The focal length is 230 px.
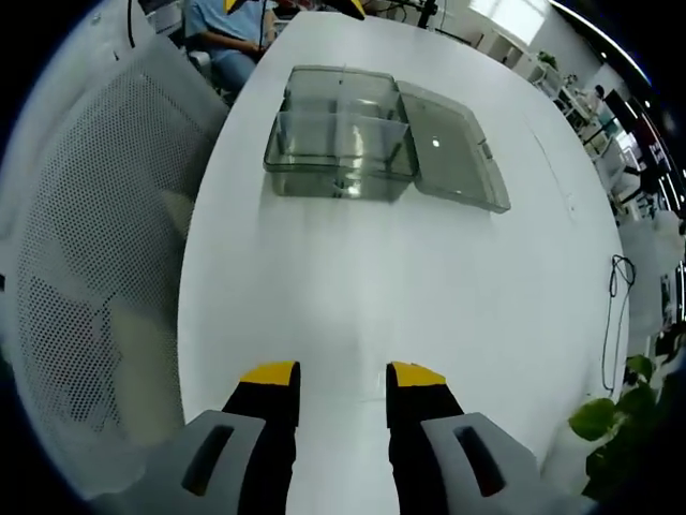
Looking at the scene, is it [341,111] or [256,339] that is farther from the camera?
[341,111]

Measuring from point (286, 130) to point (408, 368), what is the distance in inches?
7.67

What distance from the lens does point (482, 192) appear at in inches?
7.55

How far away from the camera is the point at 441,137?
0.20 metres

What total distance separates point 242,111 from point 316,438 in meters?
0.35

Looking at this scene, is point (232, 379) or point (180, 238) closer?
point (232, 379)

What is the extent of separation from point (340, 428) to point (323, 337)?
0.08 meters

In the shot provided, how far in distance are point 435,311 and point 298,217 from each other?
0.462 feet

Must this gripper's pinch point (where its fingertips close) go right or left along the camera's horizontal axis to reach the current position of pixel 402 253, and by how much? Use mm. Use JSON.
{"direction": "right", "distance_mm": 46}

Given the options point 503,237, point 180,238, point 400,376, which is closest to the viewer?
point 400,376

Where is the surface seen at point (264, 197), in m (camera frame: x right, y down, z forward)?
(-0.070, -0.057, 0.186)

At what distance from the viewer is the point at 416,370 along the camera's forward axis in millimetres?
91

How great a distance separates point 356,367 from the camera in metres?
0.16

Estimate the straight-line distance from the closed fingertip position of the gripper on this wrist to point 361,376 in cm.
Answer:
4.4

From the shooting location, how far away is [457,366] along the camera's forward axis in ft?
0.55

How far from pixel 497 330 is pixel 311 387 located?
183mm

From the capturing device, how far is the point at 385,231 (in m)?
0.19

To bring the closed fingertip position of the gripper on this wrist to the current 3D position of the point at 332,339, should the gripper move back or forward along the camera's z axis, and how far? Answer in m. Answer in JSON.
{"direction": "forward", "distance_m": 0.039}

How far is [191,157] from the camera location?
188 millimetres

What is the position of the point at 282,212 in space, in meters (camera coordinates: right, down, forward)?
(-0.052, -0.042, 0.184)

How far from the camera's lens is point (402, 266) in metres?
0.18

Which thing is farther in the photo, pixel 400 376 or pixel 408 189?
pixel 408 189

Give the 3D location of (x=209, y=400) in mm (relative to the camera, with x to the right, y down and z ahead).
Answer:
(-110, 113, 137)

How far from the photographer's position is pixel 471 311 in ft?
0.60

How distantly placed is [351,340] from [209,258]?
13.4 centimetres

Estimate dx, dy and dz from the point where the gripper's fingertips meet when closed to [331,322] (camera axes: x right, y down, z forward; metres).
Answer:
(-0.013, -0.017, 0.042)

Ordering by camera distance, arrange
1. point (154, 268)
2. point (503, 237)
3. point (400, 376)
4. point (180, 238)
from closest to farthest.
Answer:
1. point (400, 376)
2. point (154, 268)
3. point (180, 238)
4. point (503, 237)
